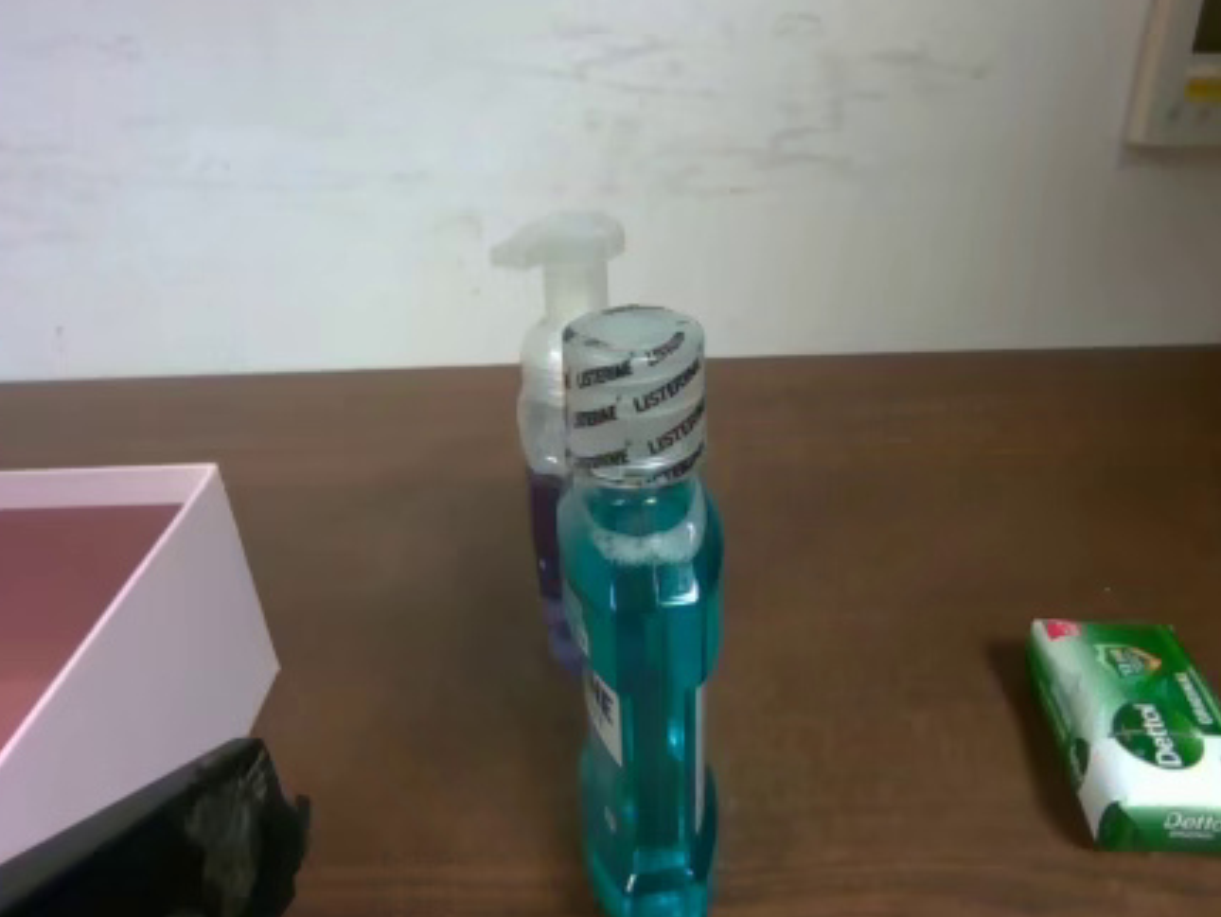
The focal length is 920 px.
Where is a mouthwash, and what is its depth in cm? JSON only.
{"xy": [637, 512], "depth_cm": 20.4}
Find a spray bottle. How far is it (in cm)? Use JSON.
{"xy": [569, 242], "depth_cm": 58.6}
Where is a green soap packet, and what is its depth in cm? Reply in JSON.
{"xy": [1148, 736], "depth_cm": 29.0}
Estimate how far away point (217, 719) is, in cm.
30.4
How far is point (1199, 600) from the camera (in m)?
0.406
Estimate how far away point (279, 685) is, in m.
0.352
